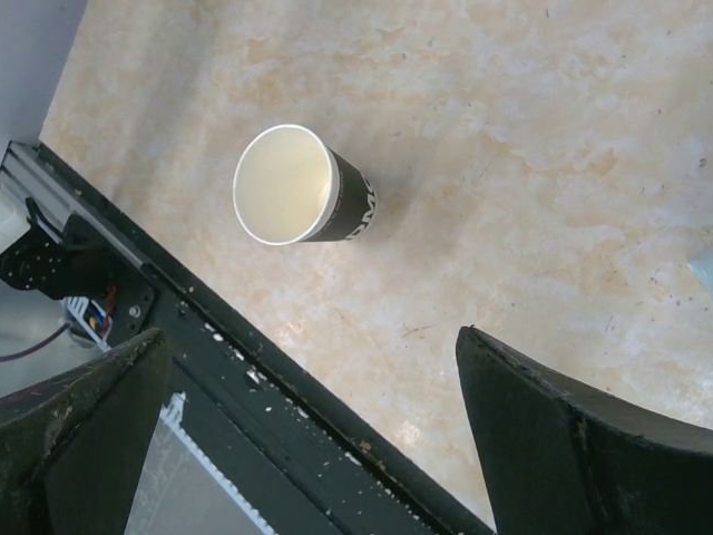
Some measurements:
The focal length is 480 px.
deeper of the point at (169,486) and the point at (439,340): The point at (169,486)
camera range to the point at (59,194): 25.3 inches
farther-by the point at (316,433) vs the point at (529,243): 2.8 inches
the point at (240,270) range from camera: 19.6 inches
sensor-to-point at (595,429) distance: 3.1 inches
